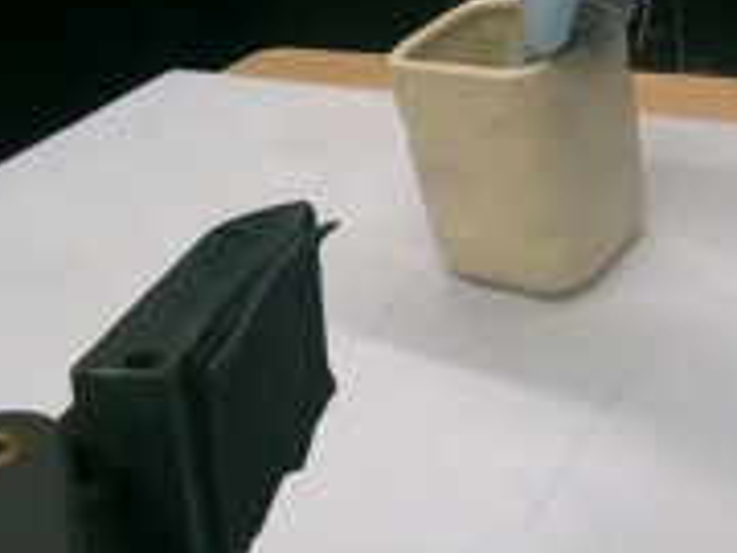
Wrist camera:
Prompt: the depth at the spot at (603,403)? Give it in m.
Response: 0.318 m, roughly.

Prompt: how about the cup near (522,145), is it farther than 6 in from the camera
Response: yes

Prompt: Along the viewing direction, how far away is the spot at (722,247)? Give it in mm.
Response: Somewhere near 373 mm.

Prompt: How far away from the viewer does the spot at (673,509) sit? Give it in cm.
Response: It's 27.2 cm away.

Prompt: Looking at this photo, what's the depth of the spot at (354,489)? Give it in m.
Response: Somewhere near 0.322 m.

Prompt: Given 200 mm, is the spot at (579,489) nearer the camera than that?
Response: no

